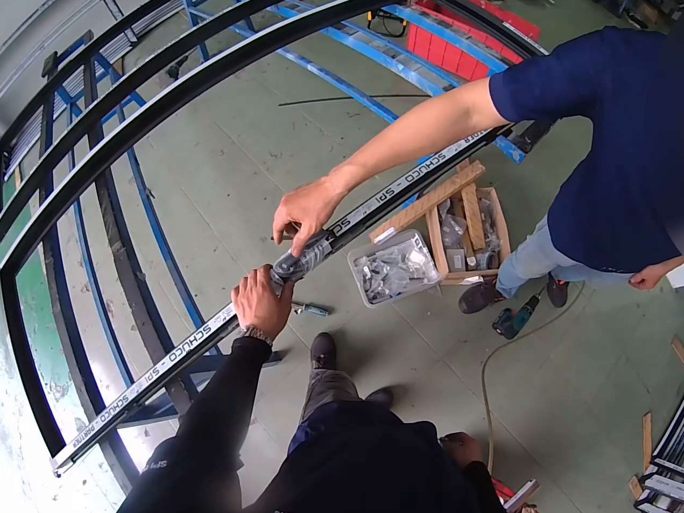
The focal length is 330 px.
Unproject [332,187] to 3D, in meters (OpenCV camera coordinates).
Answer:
(-0.014, -0.107, 0.509)

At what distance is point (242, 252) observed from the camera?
1.546 m

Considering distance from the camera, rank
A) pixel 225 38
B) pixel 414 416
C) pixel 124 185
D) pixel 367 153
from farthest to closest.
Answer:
pixel 225 38 → pixel 124 185 → pixel 414 416 → pixel 367 153

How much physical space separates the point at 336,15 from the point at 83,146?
3.158 feet

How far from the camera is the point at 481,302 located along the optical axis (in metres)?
1.378

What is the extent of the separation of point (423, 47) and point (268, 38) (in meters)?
1.435

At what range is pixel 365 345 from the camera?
141.1 cm

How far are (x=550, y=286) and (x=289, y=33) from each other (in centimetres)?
153.8

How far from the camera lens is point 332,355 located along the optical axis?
1.355 m

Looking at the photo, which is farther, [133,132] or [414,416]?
[414,416]

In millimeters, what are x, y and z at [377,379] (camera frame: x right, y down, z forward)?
(154, 533, 1370)

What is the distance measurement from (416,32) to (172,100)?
165.3cm

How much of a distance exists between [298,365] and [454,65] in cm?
201.9

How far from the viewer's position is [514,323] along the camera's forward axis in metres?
1.184

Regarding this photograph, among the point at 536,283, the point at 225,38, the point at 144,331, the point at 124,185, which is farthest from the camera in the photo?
the point at 225,38

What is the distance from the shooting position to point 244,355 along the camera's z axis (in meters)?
0.479

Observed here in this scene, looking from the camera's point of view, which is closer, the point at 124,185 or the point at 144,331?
the point at 144,331

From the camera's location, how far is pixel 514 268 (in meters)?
1.075

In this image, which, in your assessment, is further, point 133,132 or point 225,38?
point 225,38

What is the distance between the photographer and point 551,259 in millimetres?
790

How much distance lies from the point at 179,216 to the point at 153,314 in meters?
1.142

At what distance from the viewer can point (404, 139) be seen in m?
0.466

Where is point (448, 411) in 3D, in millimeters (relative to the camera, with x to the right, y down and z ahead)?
(463, 669, 1281)
